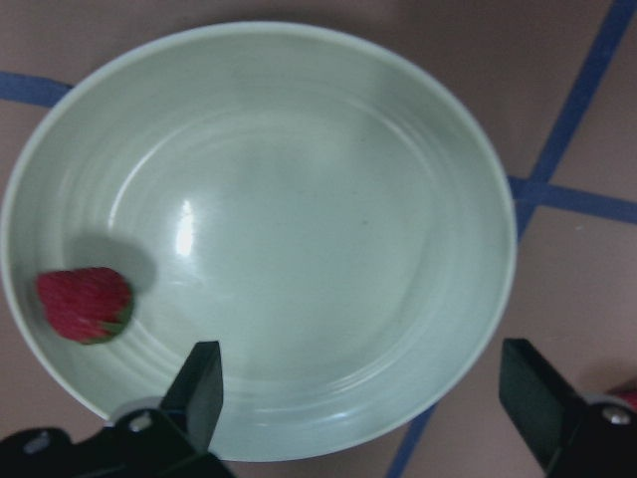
### Tell me how far into the scene pixel (160, 95) sits, measured from the camera. I need it in cm. Round it. Just the number.
16

### Between pixel (281, 131) and pixel (453, 431), which is further from where the shot was taken?
pixel (453, 431)

### Camera-to-pixel (261, 368) range, in cm? Round it. Just the number.
23

